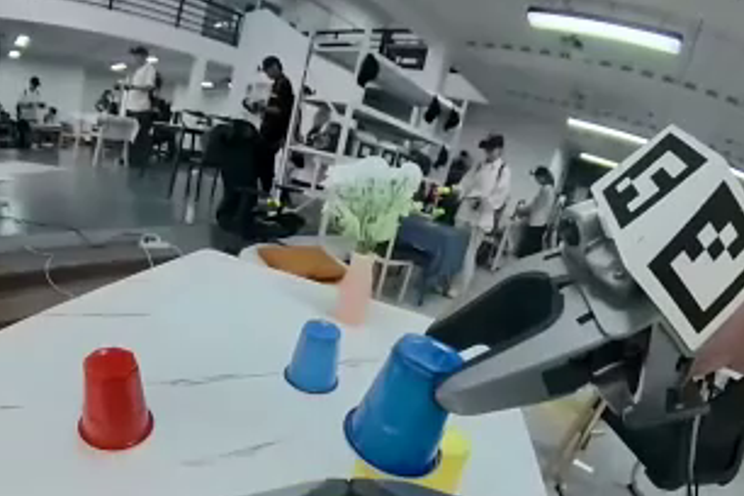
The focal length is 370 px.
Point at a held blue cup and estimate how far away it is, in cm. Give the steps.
Position in the image: (402, 407)
Edges: (366, 391), (448, 415)
Size in the image = √((448 − 366)² + (415 − 391)²) = 85 px
Actual size ≈ 5.3 cm
Depth = focal length × actual size ÷ size in the image = 370 × 5.3 ÷ 85 = 23.1 cm
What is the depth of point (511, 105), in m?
4.89
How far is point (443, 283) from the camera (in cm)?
345.6
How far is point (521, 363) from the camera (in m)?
0.18
